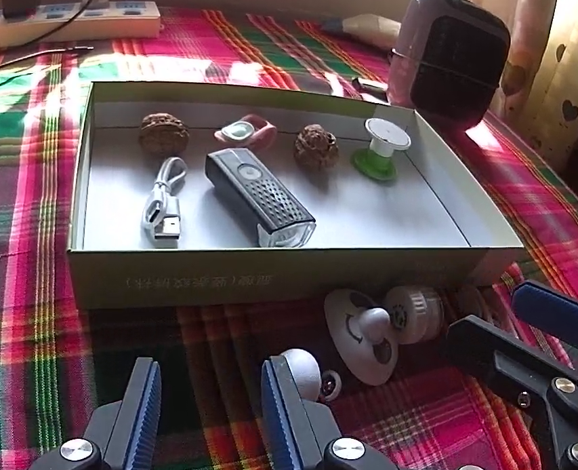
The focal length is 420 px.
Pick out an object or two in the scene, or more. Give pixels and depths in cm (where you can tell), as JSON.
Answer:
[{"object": "power strip", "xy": [44, 23], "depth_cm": 32.5}, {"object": "white panda-face disc", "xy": [360, 345], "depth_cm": 16.0}, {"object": "black light", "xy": [258, 203], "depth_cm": 19.6}, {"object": "white mushroom-shaped knob", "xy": [302, 369]}, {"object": "small white jar", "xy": [414, 315], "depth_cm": 17.5}, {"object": "shallow green-rimmed box", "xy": [278, 281], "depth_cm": 17.3}]

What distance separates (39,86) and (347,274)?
0.273 meters

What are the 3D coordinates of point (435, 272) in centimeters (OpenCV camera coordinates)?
(7.6, 1.8, 20.4)

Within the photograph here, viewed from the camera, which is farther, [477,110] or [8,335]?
[477,110]

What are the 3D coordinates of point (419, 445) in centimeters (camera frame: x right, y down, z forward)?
(5.9, 8.7, 15.6)

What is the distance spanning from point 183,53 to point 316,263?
29.6 cm

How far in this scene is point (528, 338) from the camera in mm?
224

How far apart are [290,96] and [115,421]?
0.239 metres

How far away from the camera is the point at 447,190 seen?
0.284 m

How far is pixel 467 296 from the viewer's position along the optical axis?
218 millimetres

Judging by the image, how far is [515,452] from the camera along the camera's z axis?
165mm

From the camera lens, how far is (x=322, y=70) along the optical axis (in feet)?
1.397

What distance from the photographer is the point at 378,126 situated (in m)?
0.275

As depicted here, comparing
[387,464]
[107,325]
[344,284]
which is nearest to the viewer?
[387,464]

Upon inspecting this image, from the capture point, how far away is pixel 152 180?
0.221 metres

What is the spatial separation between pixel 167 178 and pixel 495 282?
8.16 inches

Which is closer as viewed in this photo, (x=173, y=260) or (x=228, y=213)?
(x=173, y=260)

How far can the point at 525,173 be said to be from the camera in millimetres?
408
